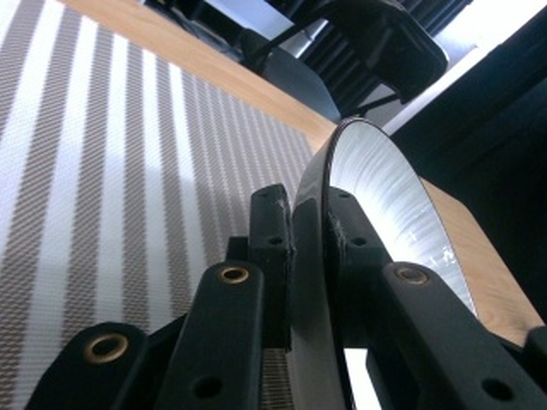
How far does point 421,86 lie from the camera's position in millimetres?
1025

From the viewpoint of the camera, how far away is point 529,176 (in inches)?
54.85

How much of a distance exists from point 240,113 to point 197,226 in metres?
0.151

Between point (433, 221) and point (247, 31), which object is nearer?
point (433, 221)

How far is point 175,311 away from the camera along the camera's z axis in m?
0.169

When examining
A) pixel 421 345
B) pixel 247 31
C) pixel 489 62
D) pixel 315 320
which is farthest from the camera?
pixel 489 62

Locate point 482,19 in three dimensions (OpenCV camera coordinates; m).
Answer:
(1.265, -1.121, 2.257)

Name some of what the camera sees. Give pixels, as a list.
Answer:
- plate (382, 181)

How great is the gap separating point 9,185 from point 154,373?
13.4 centimetres

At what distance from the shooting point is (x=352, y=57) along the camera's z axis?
230.0cm

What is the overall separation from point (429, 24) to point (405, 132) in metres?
1.066

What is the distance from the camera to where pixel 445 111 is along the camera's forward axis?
146.7cm

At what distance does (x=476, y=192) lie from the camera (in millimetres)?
1532

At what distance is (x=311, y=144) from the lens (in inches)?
15.75

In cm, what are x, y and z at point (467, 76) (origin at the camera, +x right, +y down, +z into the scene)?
(72.6, -48.3, 139.9)

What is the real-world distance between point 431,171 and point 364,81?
108.9 cm

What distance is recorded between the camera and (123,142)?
0.213m

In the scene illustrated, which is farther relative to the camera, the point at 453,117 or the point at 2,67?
the point at 453,117
